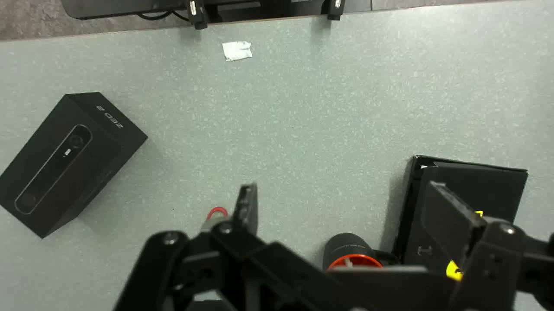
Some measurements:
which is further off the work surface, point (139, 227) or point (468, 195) Point (468, 195) is higher.
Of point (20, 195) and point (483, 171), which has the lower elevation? It's point (483, 171).
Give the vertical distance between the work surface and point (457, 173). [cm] It's 5 centimetres up.
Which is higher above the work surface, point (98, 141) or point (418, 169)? It's point (98, 141).
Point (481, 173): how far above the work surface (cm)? Its height is 5 centimetres.
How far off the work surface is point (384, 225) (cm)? Its height is 0 centimetres.
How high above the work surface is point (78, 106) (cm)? It's 10 centimetres up.
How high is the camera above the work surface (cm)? The camera is at 48 centimetres.
